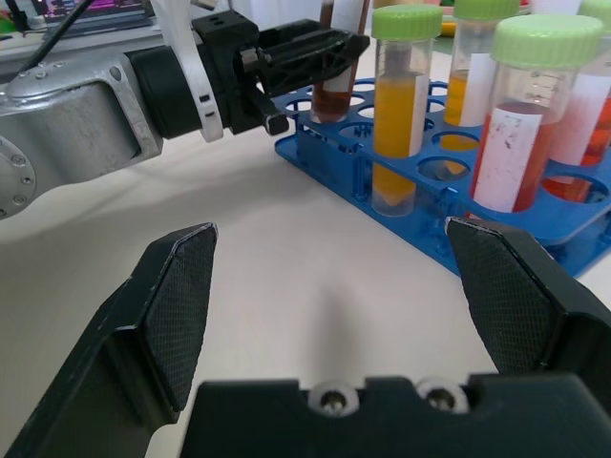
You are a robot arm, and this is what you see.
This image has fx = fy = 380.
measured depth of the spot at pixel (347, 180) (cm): 25.0
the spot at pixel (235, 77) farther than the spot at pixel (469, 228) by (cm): 11.4
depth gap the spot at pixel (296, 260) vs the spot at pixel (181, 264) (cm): 13.5
